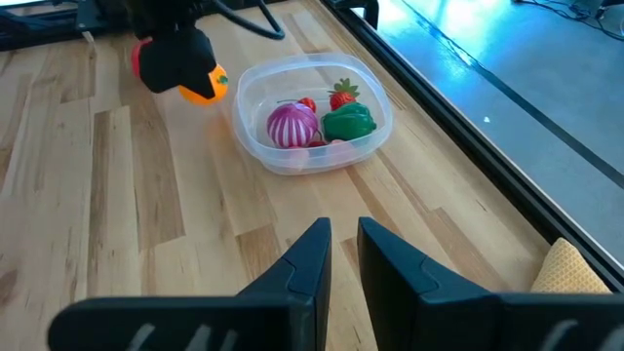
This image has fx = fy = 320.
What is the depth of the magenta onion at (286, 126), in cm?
35.1
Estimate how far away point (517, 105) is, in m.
1.832
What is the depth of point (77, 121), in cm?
40.4
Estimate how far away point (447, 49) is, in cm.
220.4
